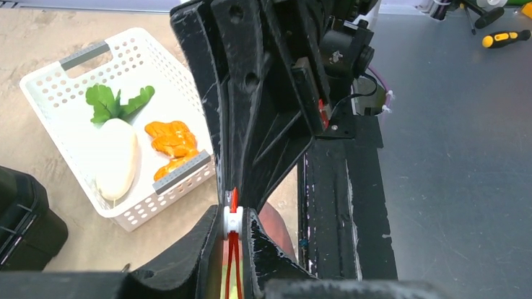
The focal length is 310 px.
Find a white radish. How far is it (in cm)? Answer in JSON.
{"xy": [118, 146], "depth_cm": 43.6}
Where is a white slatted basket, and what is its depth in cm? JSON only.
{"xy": [142, 65], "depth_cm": 57.2}
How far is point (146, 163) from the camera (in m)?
0.473
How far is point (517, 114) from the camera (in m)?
0.525
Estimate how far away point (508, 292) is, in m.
0.376
